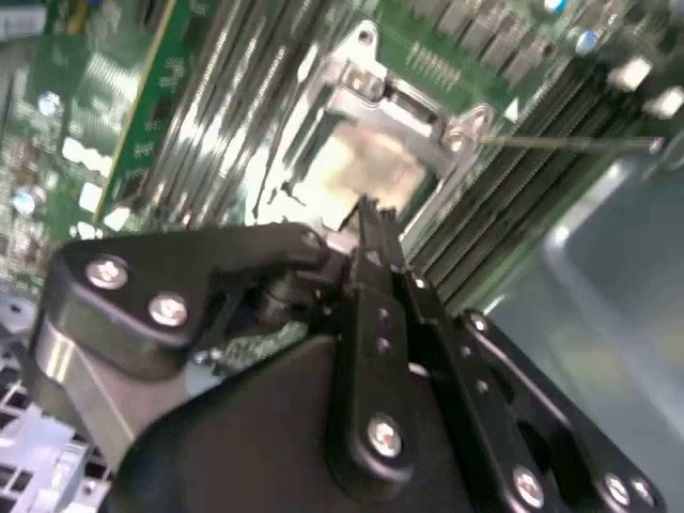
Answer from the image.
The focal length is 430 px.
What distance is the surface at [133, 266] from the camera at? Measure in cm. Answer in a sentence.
Measured from the camera, the surface at [133, 266] is 7.4 centimeters away.
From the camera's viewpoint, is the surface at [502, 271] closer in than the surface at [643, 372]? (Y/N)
N
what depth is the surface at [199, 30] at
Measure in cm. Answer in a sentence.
The estimated depth of the surface at [199, 30] from the camera is 14.0 centimeters.
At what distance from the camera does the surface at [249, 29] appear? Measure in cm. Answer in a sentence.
By my estimate, the surface at [249, 29] is 15.0 centimeters from the camera.
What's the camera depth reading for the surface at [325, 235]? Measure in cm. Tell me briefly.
The scene depth at the surface at [325, 235] is 12.9 centimeters.
